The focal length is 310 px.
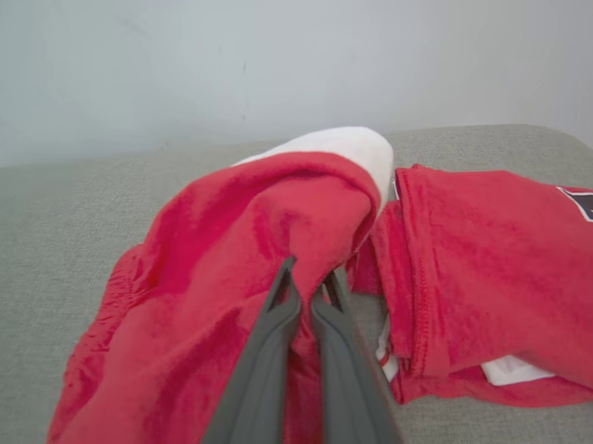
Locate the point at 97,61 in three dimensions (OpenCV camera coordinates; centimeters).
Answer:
(-33.3, -26.9, 50.6)

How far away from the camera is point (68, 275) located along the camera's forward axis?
231 millimetres

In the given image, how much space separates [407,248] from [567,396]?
0.349 ft

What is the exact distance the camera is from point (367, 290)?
181 millimetres

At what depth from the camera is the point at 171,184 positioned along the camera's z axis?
0.976 ft

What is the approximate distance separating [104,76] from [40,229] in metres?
0.378

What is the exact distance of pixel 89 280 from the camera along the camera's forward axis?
0.736 ft

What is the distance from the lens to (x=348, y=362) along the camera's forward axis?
0.200ft

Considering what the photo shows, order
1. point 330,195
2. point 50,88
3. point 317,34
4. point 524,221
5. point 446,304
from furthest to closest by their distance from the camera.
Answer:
point 50,88 → point 317,34 → point 524,221 → point 446,304 → point 330,195

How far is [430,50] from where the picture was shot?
458 millimetres

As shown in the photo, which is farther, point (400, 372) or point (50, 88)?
point (50, 88)

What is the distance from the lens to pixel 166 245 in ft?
0.432

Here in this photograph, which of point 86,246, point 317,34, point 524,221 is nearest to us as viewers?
point 524,221

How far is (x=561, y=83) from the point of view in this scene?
0.476 metres

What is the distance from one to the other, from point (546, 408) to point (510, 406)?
18 millimetres

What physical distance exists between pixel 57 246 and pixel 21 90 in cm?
50.6

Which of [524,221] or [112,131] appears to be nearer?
[524,221]

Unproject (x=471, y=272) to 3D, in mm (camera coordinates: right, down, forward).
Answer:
(91, 26, 152)

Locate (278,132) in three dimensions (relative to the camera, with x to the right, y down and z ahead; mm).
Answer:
(-35, -175, 592)

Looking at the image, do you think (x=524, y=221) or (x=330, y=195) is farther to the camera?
(x=524, y=221)

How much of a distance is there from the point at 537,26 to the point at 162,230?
58.2 centimetres

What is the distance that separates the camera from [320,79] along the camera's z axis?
0.507m

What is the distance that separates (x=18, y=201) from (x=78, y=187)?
64mm
